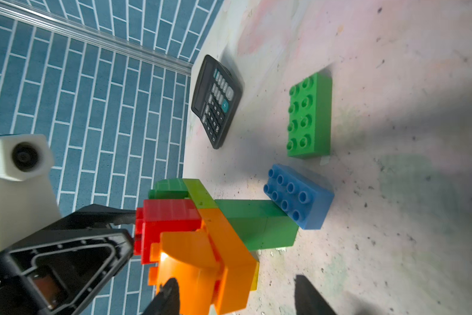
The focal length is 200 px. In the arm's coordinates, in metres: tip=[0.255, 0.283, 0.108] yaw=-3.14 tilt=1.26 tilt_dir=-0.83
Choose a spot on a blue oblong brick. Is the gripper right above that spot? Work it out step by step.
Blue oblong brick: at (299, 197)
Going straight down, the gripper lands at: (365, 273)
Offset right in the picture ≈ -0.028 m
Offset up in the picture ≈ 0.049 m
Picture right, in the arm's axes = (cos(yaw), sin(yaw)) = (cos(-3.14), sin(-3.14)) = (-1.000, -0.002)
Picture up, in the arm's axes = (-sin(yaw), cos(yaw)) = (0.002, -1.000)
Move = offset right · picture right + offset up · picture up = -0.028 · (-1.000, -0.002) + 0.049 · (0.002, -1.000) = (0.028, -0.049) m
Goal = tip + move = (0.255, 0.283) + (0.028, -0.049) = (0.283, 0.234) m
Distance to move = √(0.028² + (-0.049)²) = 0.056 m
Lined up (within 0.02 m)? 0.056 ≥ 0.02, so no
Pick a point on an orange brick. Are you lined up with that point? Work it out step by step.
Orange brick: at (205, 263)
Going straight down, the gripper lands at: (365, 273)
Offset right in the picture ≈ -0.014 m
Offset up in the picture ≈ 0.007 m
Picture right, in the arm's axes = (cos(yaw), sin(yaw)) = (cos(-3.14), sin(-3.14)) = (-1.000, -0.002)
Picture up, in the arm's axes = (-sin(yaw), cos(yaw)) = (0.002, -1.000)
Move = offset right · picture right + offset up · picture up = -0.014 · (-1.000, -0.002) + 0.007 · (0.002, -1.000) = (0.014, -0.007) m
Goal = tip + move = (0.255, 0.283) + (0.014, -0.007) = (0.269, 0.276) m
Distance to move = √(0.014² + (-0.007)²) = 0.016 m
Lined up (within 0.02 m)? 0.016 < 0.02, so yes
